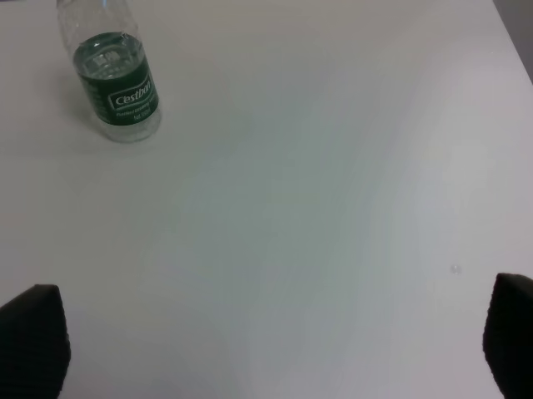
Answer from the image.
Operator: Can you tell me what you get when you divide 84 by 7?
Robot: 12
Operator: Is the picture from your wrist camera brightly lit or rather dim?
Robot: Rather dim
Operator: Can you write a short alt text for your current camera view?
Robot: A clear bottle with a green label stands on a pale, mostly empty surface, with dark gripper fingers at the lower edges.
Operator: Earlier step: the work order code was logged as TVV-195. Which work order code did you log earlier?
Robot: The work order code I logged was TVV-195.
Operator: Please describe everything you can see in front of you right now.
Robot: I see a pale, smooth surface that is mostly empty. A clear bottle with a green label and white lettering is near the upper left, with its top cut off by the frame. My two dark gripper fingers show at the lower left and lower right edges.
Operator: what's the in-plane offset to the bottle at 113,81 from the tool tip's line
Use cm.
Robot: left 12.5 / up 0.9
